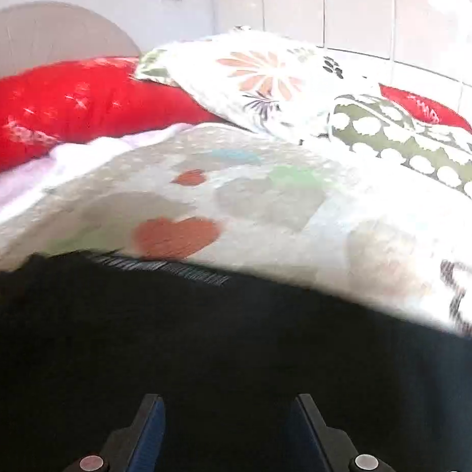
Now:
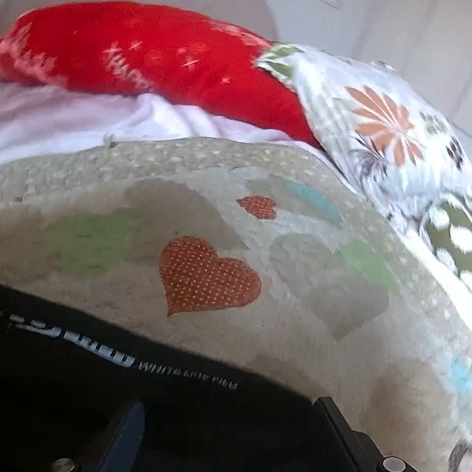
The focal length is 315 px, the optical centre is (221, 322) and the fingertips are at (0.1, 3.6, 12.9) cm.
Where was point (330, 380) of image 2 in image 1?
[305, 260]
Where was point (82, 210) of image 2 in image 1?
[53, 242]
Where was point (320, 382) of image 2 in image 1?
[298, 264]
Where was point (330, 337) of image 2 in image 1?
[290, 234]
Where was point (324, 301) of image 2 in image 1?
[273, 214]
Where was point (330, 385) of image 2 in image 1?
[307, 263]
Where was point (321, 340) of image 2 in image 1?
[284, 238]
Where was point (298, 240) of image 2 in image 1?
[233, 185]
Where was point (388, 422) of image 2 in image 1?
[370, 270]
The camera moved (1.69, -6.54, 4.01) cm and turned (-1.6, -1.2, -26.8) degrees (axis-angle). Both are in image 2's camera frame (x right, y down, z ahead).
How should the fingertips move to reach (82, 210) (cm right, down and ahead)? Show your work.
In image 1: (53, 242)
Lens distortion: too large to triangulate
Depth by eye ≈ 28.3 cm
Right of the camera ≈ -14.2 cm
Down from the camera ≈ -11.5 cm
Offset = (right, down, depth) − fingertips = (-14.2, -11.5, 28.3) − (0.1, 3.6, 12.9) = (-14.3, -15.1, 15.4) cm
If I closed now, would that point be between the fingertips? no
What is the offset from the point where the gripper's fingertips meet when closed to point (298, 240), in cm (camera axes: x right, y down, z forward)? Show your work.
In image 1: (233, 185)
Lens distortion: too large to triangulate
Depth by eye ≈ 31.6 cm
Right of the camera ≈ 8.1 cm
Down from the camera ≈ -8.7 cm
Offset = (right, down, depth) − fingertips = (8.1, -8.7, 31.6) − (0.1, 3.6, 12.9) = (8.0, -12.3, 18.7) cm
If I closed now, would that point be between the fingertips? no
